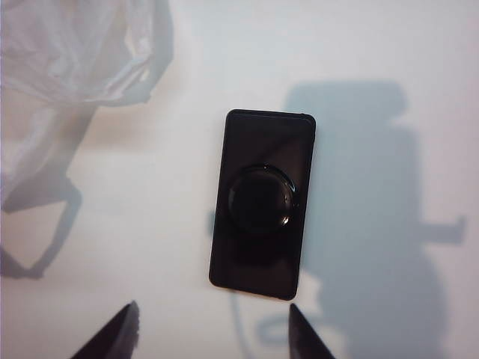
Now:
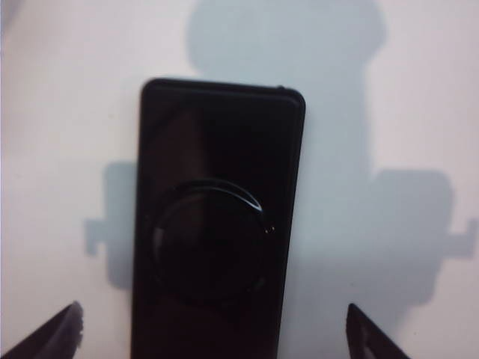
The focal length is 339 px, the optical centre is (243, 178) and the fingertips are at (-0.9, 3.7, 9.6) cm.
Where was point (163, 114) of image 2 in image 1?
[237, 127]
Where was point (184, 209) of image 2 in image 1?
[246, 179]
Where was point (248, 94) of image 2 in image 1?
[284, 117]
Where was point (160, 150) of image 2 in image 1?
[235, 147]
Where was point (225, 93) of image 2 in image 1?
[271, 116]
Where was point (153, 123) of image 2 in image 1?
[232, 133]
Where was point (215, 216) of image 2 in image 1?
[262, 184]
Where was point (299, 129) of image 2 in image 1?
[312, 136]
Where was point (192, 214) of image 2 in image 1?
[250, 183]
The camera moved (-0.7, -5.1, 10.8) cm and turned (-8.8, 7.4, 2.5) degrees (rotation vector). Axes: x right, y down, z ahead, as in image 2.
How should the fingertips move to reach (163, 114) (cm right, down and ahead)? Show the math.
Match in image 1: (237, 127)
Lens distortion: small
Without the rotation = (237, 127) rotated by (8.8, -7.4, -2.5) degrees = (188, 72)
Shift in y = 72 − 114 = -42 px
Pixels from centre = 72 − 178 = -106 px
Depth = (focal length × move down − pixels from centre × move ahead) / shift = (339 × (-5.1) − (-106) × 10.8) / (-42) = (-1728.9 − (-1144.8)) / (-42) = -584.1 / (-42) = 13.9 cm
Right of the camera = (x − centre x) × depth / focal length = (163 − 243) × 13.9 / 339 = -3.3 cm
Down from the camera = (y − centre y) × depth / focal length = (114 − 178) × 13.9 / 339 = -2.6 cm
From the fingertips = (right, down, depth) − fingertips = (-3.3, -2.6, 13.9) − (-0.9, 3.7, 9.6) = (-2.4, -6.3, 4.3) cm
Is that point where the fingertips would close? no
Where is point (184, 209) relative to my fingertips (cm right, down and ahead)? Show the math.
Match in image 1: (246, 179)
Lens distortion: small
Without the rotation = (246, 179) rotated by (8.8, -7.4, -2.5) degrees = (201, 127)
Shift in y = 127 − 209 = -82 px
Pixels from centre = 127 − 178 = -51 px
Depth = (focal length × move down − pixels from centre × move ahead) / shift = (339 × (-5.1) − (-51) × 10.8) / (-82) = (-1728.9 − (-550.8)) / (-82) = -1178.1 / (-82) = 14.4 cm
Right of the camera = (x − centre x) × depth / focal length = (184 − 243) × 14.4 / 339 = -2.5 cm
Down from the camera = (y − centre y) × depth / focal length = (209 − 178) × 14.4 / 339 = 1.3 cm
From the fingertips = (right, down, depth) − fingertips = (-2.5, 1.3, 14.4) − (-0.9, 3.7, 9.6) = (-1.6, -2.4, 4.8) cm
Is that point where the fingertips would close? no
